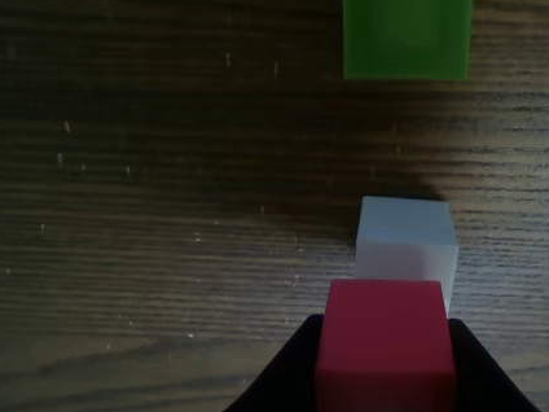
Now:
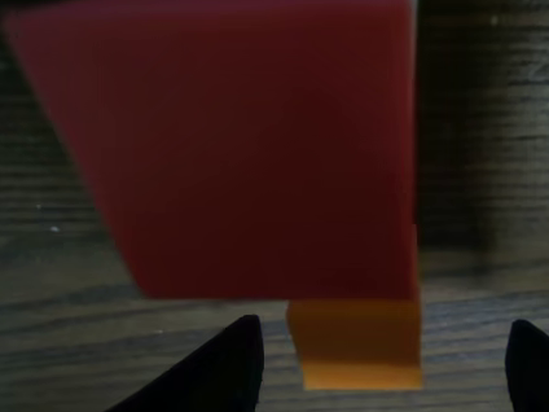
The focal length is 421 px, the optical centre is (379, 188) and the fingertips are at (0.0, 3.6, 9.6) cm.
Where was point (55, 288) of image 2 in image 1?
[174, 377]
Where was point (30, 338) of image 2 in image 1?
out of view
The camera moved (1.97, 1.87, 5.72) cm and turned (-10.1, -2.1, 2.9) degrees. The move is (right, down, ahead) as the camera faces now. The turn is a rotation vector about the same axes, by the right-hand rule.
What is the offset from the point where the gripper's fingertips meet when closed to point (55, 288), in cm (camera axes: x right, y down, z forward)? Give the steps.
Same point in image 1: (174, 377)
Lens distortion: small
Corrected for the turn = (174, 377) rotated by (10.1, 2.1, -2.9) degrees = (212, 300)
Disparity in x = 212 − 55 = 157 px
Pixels from centre = 212 − 379 = -167 px
Depth = (focal length × move right − pixels from centre × move ahead) / disparity = (421 × 1.97 − (-167) × 5.72) / 157 = (829.37 − (-955.24)) / 157 = 1784.61 / 157 = 11.4 cm
Right of the camera = (x − centre x) × depth / focal length = (55 − 379) × 11.4 / 421 = -8.8 cm
Down from the camera = (y − centre y) × depth / focal length = (288 − 188) × 11.4 / 421 = 2.7 cm
Offset = (right, down, depth) − fingertips = (-8.8, 2.7, 11.4) − (0.0, 3.6, 9.6) = (-8.8, -0.9, 1.8) cm
Between the fingers? no
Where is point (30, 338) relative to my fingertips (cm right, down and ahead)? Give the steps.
Same point in image 1: out of view, so can't triangulate
Depth by eye ≈ 12.5 cm
Right of the camera = (x − centre x) × depth / focal length = (30 − 379) × 12.5 / 421 = -10.4 cm
Down from the camera = (y − centre y) × depth / focal length = (338 − 188) × 12.5 / 421 = 4.5 cm
Offset = (right, down, depth) − fingertips = (-10.4, 4.5, 12.5) − (0.0, 3.6, 9.6) = (-10.4, 0.9, 2.9) cm
Between the fingers? no
